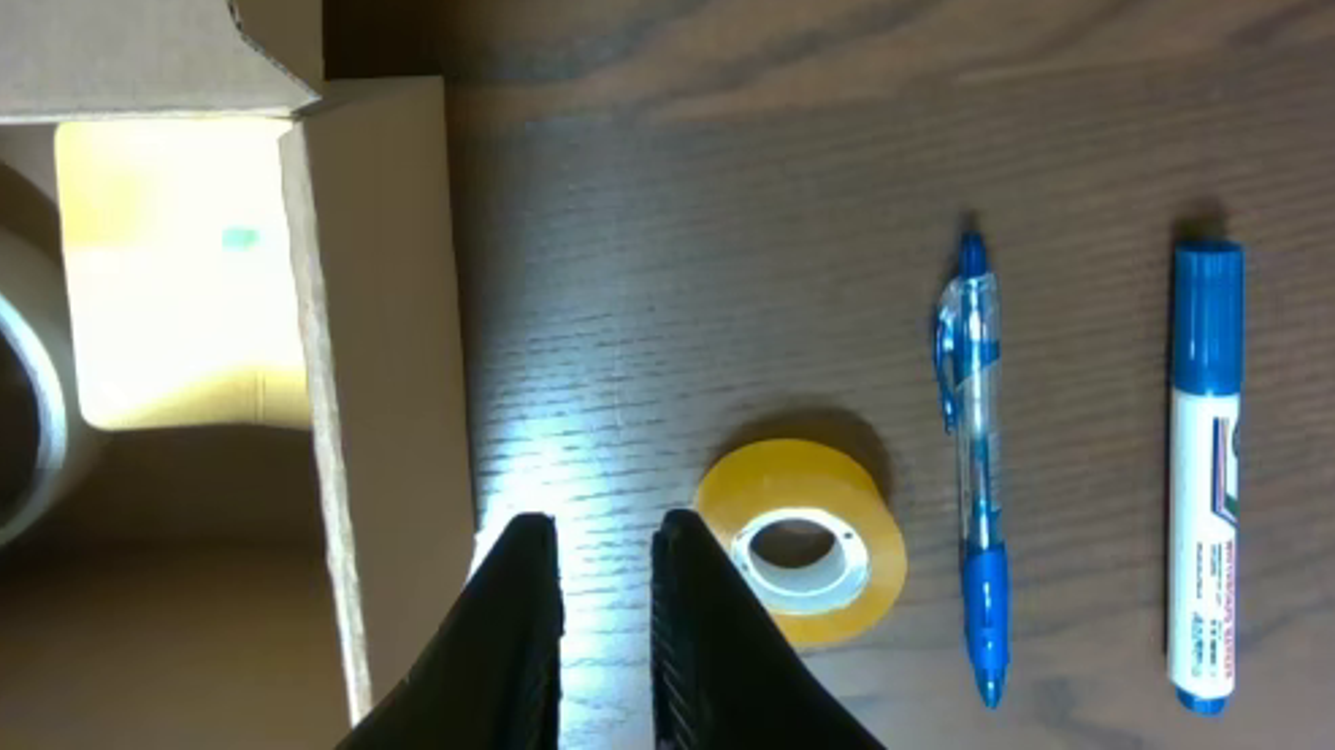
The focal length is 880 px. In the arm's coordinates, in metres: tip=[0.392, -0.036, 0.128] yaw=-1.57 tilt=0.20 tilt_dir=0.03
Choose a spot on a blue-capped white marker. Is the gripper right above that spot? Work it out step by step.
Blue-capped white marker: pixel (1203, 261)
Going straight down, the gripper lands at: (609, 268)
Error right in the image: about 0.147 m
Error up in the image: about 0.007 m
Image right, in the arm's axes = (cos(yaw), sin(yaw)) = (cos(-1.57), sin(-1.57)) = (0.001, -1.000)
Image up, in the arm's axes = (-sin(yaw), cos(yaw)) = (1.000, 0.001)
Move = error right * image right + error up * image up = 0.147 * (0.001, -1.000) + 0.007 * (1.000, 0.001) = (0.007, -0.147) m
Goal = tip + move = (0.392, -0.036) + (0.007, -0.147) = (0.399, -0.183) m
Distance to move = sqrt(0.007^2 + (-0.147)^2) = 0.147 m
Lined up (within 0.02 m)? 0.147 >= 0.02, so no
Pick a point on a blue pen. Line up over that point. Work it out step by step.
Blue pen: pixel (970, 320)
Going straight down, the gripper lands at: (609, 268)
Error right in the image: about 0.093 m
Error up in the image: about -0.011 m
Image right, in the arm's axes = (cos(yaw), sin(yaw)) = (cos(-1.57), sin(-1.57)) = (0.001, -1.000)
Image up, in the arm's axes = (-sin(yaw), cos(yaw)) = (1.000, 0.001)
Move = error right * image right + error up * image up = 0.093 * (0.001, -1.000) + (-0.011) * (1.000, 0.001) = (-0.011, -0.093) m
Goal = tip + move = (0.392, -0.036) + (-0.011, -0.093) = (0.381, -0.129) m
Distance to move = sqrt((-0.011)^2 + (-0.093)^2) = 0.094 m
Lined up to begin with (within 0.02 m)? 0.094 >= 0.02, so no
